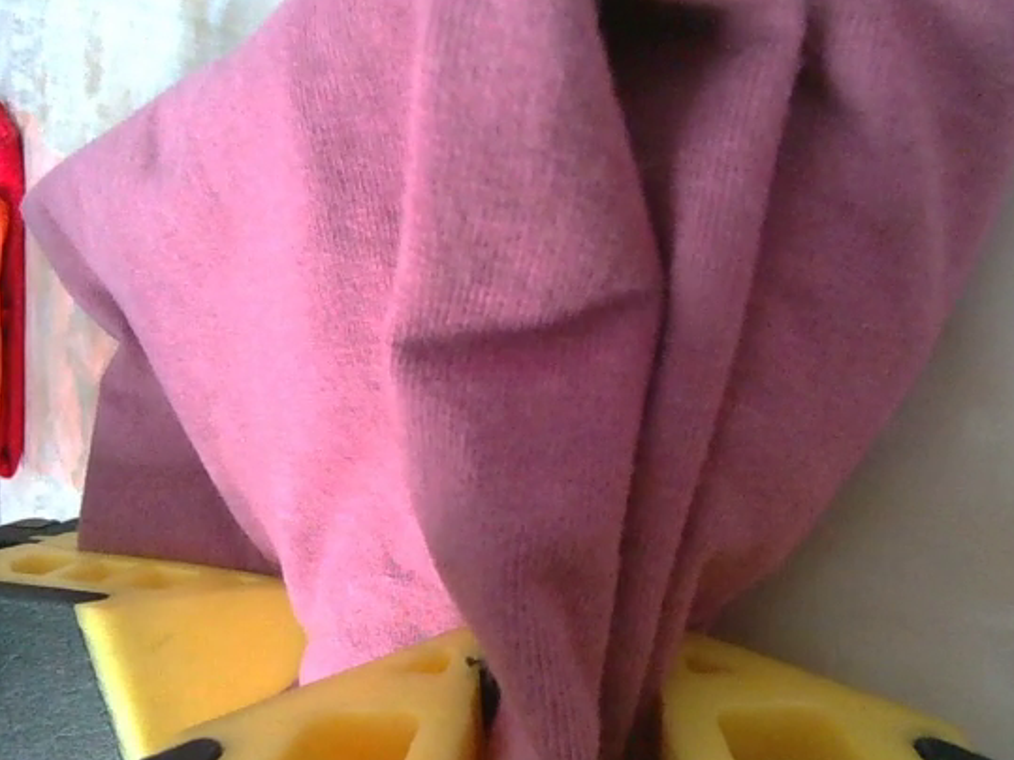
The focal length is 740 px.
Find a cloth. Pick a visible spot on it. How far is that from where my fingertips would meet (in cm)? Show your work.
Where the fingertips would meet: at (569, 662), depth ≈ 9.3 cm
Cloth: at (529, 300), depth ≈ 5.7 cm
Ahead = object depth - fingertip depth = 5.7 - 9.3 = -3.6 cm
Right of the fingertips ≈ -0.3 cm
Down from the fingertips ≈ -4.2 cm
Straight-line distance = √(ahead² + right² + down²) = √((-3.6)² + (-0.3)² + (-4.2)²) = 5.5 cm
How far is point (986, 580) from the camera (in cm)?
7.5
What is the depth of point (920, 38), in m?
0.061
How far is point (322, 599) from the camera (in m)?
0.115
